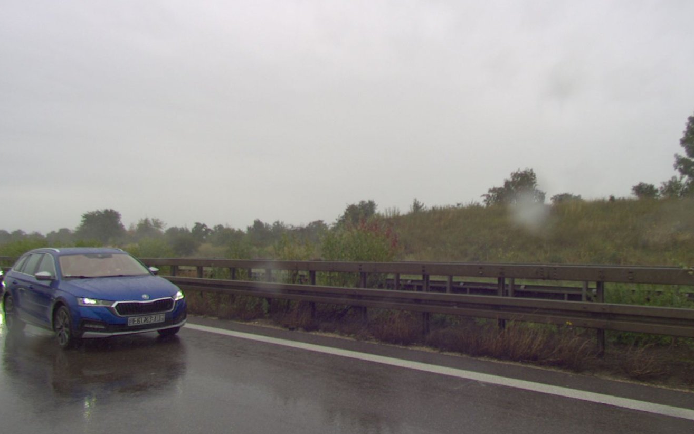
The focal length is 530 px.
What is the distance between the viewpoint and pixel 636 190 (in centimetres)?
3651

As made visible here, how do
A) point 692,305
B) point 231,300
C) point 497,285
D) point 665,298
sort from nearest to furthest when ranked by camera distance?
point 692,305 < point 665,298 < point 497,285 < point 231,300

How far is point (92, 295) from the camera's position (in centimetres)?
787

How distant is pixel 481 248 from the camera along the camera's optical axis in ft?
118

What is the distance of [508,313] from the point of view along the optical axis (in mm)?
6907

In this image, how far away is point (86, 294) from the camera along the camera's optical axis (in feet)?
26.0

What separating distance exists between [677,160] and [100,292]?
161 ft

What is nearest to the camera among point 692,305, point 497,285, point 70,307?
point 692,305

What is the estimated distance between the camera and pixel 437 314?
782 cm

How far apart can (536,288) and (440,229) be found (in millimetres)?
33409

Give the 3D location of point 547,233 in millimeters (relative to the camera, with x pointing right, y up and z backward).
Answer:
(13505, -1063, -34958)

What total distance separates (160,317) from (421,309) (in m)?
4.04

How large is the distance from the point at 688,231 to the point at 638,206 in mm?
4979

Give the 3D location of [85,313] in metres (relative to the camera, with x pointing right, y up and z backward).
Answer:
(-3.77, -1.37, -7.70)

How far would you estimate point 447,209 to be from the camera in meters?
46.2

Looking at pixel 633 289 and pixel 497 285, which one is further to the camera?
pixel 497 285

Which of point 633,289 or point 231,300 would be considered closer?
point 633,289

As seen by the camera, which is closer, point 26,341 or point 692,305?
point 692,305

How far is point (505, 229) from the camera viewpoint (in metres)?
37.6

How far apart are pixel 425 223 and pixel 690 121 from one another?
79.7 ft

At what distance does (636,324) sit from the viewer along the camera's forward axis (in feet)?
18.9

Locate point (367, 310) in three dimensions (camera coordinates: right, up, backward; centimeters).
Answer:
(36, -157, -903)

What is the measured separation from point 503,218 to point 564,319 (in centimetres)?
3533
